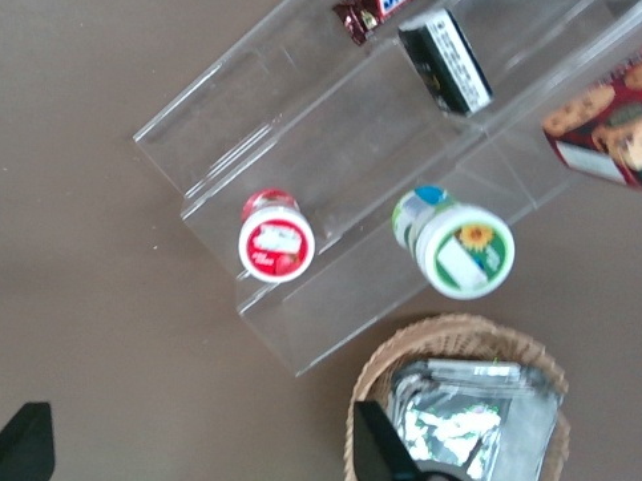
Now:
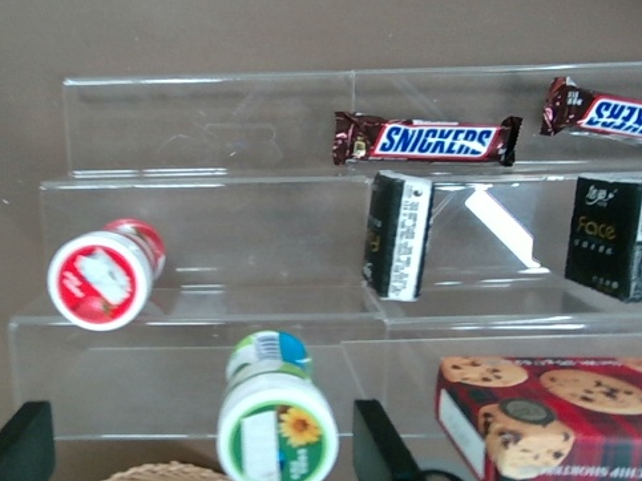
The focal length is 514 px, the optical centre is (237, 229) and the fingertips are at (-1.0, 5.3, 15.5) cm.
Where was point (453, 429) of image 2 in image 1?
[584, 164]
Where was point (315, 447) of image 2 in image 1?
[494, 240]
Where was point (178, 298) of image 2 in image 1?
[322, 222]
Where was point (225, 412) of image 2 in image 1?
[422, 262]
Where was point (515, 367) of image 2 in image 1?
[601, 90]
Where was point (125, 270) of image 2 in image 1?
[287, 225]
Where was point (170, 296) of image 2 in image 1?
[318, 224]
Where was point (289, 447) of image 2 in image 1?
[478, 253]
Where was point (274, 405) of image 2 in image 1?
[450, 235]
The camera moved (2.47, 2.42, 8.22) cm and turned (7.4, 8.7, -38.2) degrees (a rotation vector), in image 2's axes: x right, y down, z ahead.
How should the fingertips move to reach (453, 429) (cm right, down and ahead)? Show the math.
In image 1: (584, 164)
Lens distortion: small, but the shift is too small to rely on once the turn is undone
Depth by eye ~ 28.1 cm
Right of the camera ~ 12.0 cm
Down from the camera ~ 11.1 cm
From the fingertips = (right, down, depth) - fingertips = (12.0, 11.1, 28.1) - (-1.0, 5.3, 15.5) = (13.0, 5.8, 12.6) cm
Between the fingers? no
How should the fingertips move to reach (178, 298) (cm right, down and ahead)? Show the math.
In image 1: (322, 222)
Lens distortion: small
Without the rotation = (322, 222) rotated by (-7.4, -8.7, 38.2) degrees = (214, 313)
Shift in x = 214 - 178 = 36 px
Pixels from centre = 214 - 237 = -23 px
Depth = (focal length * move right - pixels from centre * move ahead) / shift = (514 * 2.47 - (-23) * 8.22) / 36 = (1269.58 - (-189.06)) / 36 = 1458.64 / 36 = 40.5 cm
Right of the camera = (x - centre x) * depth / focal length = (178 - 237) * 40.5 / 514 = -4.6 cm
Down from the camera = (y - centre y) * depth / focal length = (298 - 229) * 40.5 / 514 = 5.4 cm
From the fingertips = (right, down, depth) - fingertips = (-4.6, 5.4, 40.5) - (-1.0, 5.3, 15.5) = (-3.6, 0.1, 25.0) cm
Between the fingers? no
